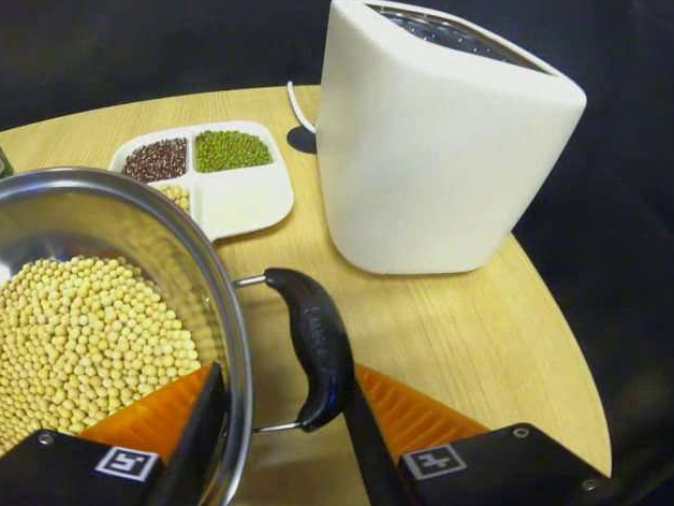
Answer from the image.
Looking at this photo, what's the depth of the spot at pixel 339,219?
The camera is 19.8 centimeters from the spot at pixel 339,219.
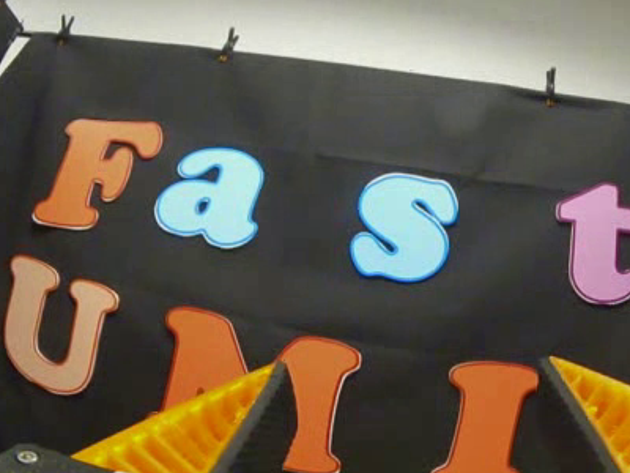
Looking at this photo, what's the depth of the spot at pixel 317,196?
The camera is 93.2 centimeters from the spot at pixel 317,196.
